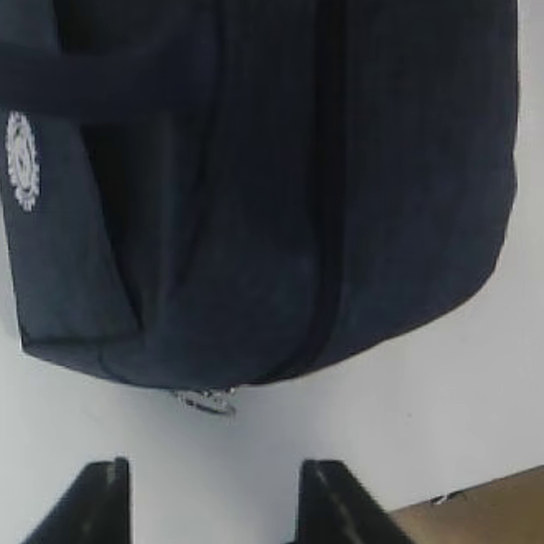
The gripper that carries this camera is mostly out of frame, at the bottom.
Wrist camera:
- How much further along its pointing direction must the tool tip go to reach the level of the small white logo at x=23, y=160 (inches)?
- ~8.2 in.
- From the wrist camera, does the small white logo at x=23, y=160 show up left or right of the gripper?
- Left.
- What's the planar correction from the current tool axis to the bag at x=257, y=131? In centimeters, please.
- 1.0 cm right, 4.3 cm up.
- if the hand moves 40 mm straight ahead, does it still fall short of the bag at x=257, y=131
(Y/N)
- Y.
